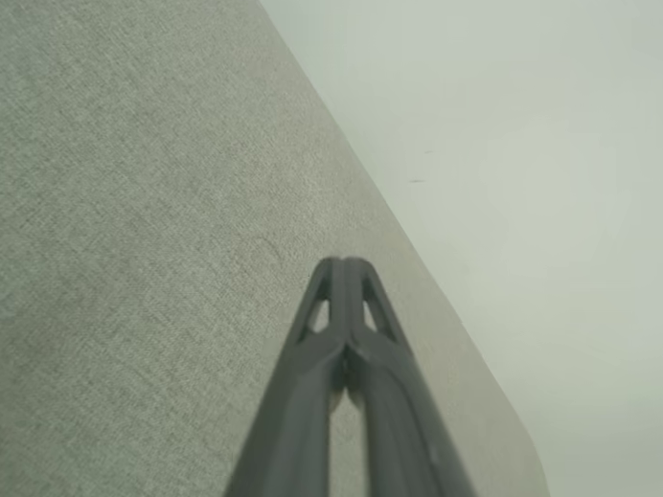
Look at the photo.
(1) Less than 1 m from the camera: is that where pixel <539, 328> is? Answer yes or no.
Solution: yes
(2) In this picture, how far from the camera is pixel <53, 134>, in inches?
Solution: Looks like 6.5 in.
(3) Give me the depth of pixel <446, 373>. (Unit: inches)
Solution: The depth is 16.8 in.
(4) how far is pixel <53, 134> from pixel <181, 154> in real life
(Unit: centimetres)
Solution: Around 6.2 cm.
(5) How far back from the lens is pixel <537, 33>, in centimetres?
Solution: I'd estimate 54.5 cm.
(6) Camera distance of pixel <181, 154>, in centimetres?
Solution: It's about 21.9 cm away.
